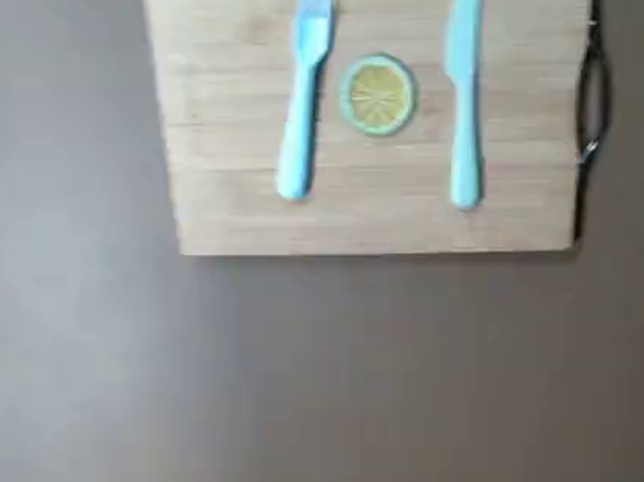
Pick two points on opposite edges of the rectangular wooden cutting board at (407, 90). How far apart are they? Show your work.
Physical span ≈ 32.9 cm
Endpoints: (159, 96), (575, 87)
Span in pixels = √((575 − 159)² + (96 − 87)²) = 416 px
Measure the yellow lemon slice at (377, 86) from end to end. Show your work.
Physical span ≈ 6.0 cm
Endpoints: (377, 54), (377, 135)
Span in pixels = 135 − 54 = 81 px
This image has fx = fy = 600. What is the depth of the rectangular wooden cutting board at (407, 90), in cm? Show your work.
Depth = focal length × physical span / span in pixels = 600 × 32.9 / 416 = 47.5 cm
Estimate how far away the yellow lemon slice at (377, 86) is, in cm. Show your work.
Depth = focal length × physical span / span in pixels = 600 × 6.0 / 81 = 44.4 cm
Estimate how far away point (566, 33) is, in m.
0.453
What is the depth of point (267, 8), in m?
0.452
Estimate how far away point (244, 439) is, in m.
0.590
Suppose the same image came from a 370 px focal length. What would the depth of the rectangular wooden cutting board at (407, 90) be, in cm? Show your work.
Depth = focal length × physical span / span in pixels = 370 × 32.9 / 416 = 29.3 cm
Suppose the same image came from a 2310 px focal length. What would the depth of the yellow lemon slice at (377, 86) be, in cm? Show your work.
Depth = focal length × physical span / span in pixels = 2310 × 6.0 / 81 = 171.1 cm
